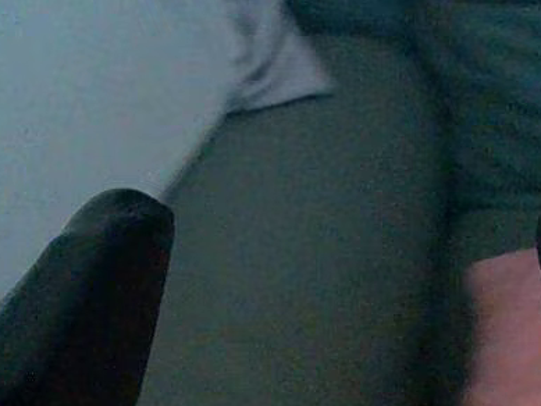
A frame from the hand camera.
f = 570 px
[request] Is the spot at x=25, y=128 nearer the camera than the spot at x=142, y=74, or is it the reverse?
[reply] spot at x=25, y=128
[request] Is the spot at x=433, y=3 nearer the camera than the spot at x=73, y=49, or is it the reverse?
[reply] spot at x=73, y=49
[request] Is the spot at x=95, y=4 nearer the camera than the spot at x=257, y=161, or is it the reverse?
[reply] spot at x=95, y=4
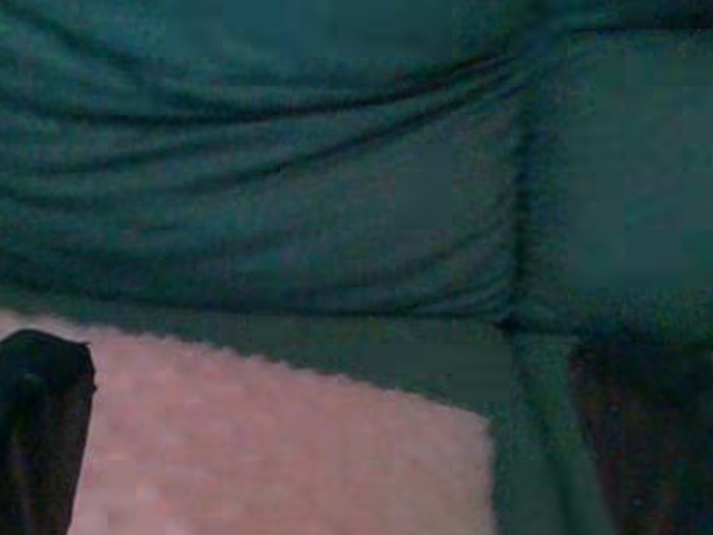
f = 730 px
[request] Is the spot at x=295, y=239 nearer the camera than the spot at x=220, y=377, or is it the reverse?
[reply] spot at x=220, y=377
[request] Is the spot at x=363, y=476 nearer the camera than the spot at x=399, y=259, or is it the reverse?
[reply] spot at x=363, y=476
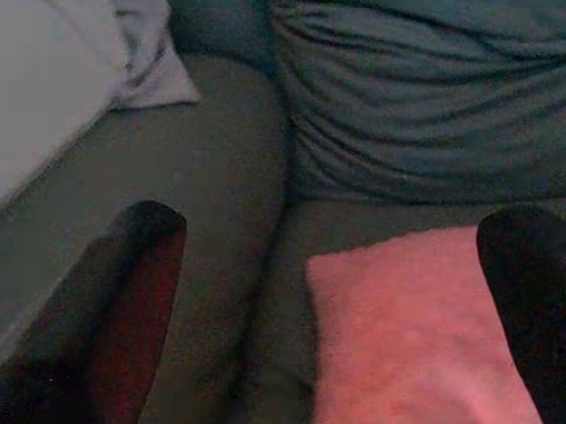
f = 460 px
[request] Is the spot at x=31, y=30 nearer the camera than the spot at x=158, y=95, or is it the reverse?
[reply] spot at x=31, y=30
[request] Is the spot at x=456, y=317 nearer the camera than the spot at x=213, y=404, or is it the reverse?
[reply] spot at x=456, y=317
